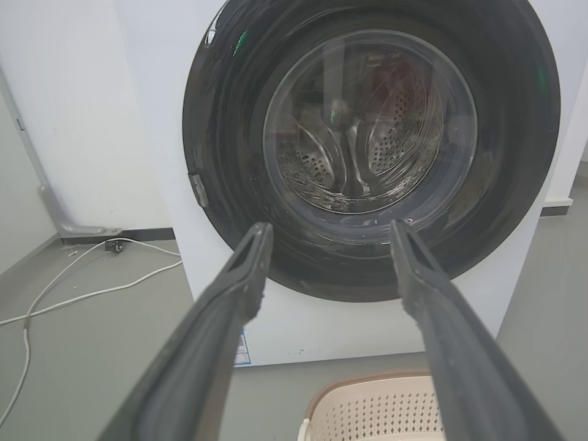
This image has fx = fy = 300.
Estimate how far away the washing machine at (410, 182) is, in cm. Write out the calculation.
Physical span ≈ 54.8 cm
Endpoints: (160, 182), (547, 182)
Span in the image = 547 - 160 = 387 px
Distance from the camera = focal length · physical span / span in the image = 300 · 54.8 / 387 = 42.5 cm
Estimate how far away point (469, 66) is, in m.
0.37
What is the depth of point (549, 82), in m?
0.35
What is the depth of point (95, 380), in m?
0.64
